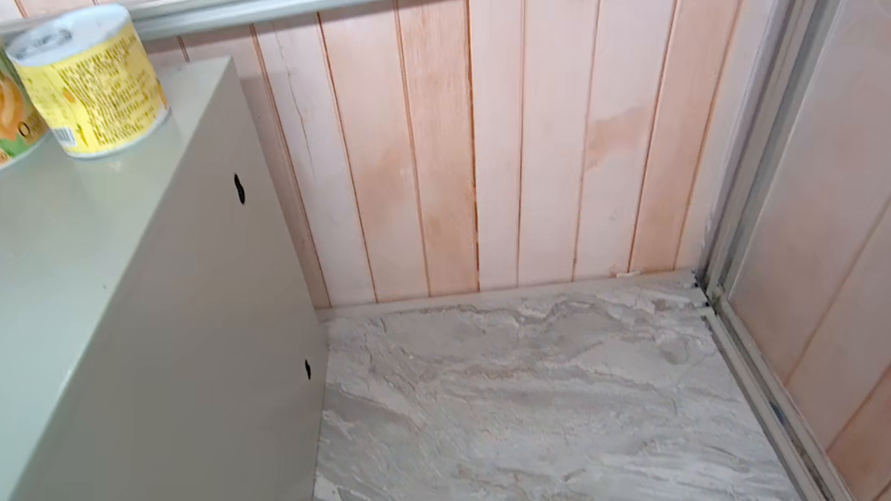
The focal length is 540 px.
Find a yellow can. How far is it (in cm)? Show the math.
Position in the image: (84, 67)
Edge pixels: (37, 108), (146, 56)
Size in the image = √((146 - 37)² + (108 - 56)²) = 121 px
Real size ≈ 7.2 cm
Depth = focal length × real size / size in the image = 540 × 7.2 / 121 = 32.1 cm
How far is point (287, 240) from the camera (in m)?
0.537
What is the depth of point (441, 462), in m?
0.537
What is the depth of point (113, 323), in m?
0.244
